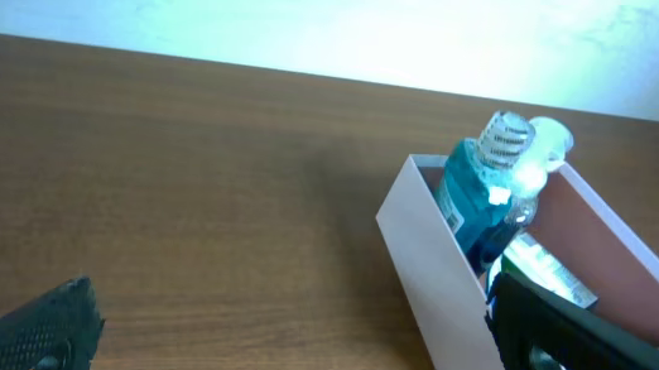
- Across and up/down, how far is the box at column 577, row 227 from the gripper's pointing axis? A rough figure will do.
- It's 29 cm to the right and 18 cm down in the gripper's frame.
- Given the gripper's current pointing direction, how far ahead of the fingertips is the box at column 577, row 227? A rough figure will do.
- Something like 27 cm.
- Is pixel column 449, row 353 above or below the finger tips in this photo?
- In the photo, pixel column 449, row 353 is below the finger tips.
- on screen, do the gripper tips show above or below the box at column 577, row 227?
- In the camera image, the gripper tips are below the box at column 577, row 227.
